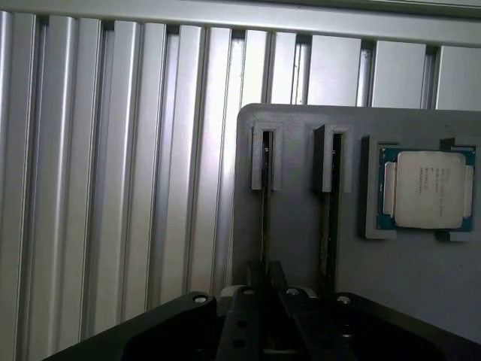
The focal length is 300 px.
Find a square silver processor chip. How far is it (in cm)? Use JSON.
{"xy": [430, 177], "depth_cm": 15.8}
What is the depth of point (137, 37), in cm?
18.0
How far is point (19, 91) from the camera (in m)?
0.181
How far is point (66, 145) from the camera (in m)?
0.182
